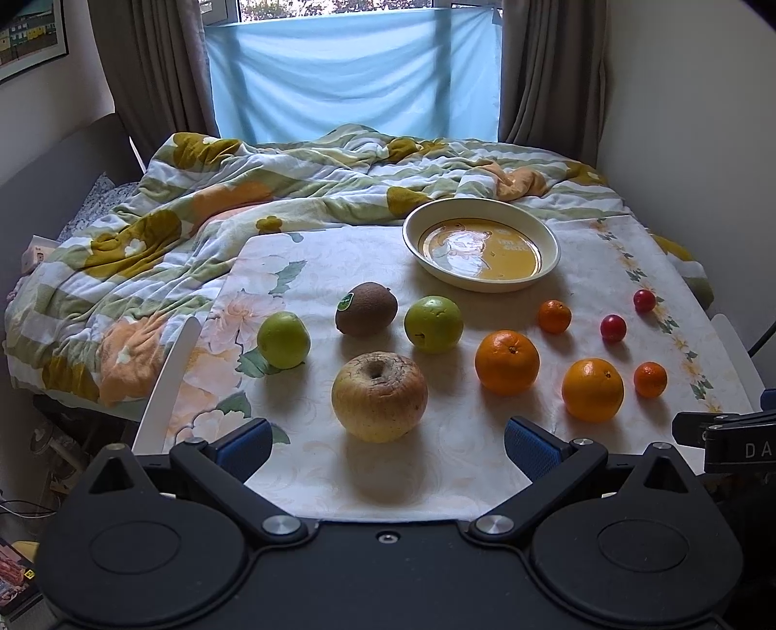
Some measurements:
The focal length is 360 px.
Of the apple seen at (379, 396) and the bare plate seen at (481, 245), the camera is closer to the apple.
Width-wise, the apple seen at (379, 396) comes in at 0.07 m.
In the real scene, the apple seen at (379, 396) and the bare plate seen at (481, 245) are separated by 0.29 m, point to point.
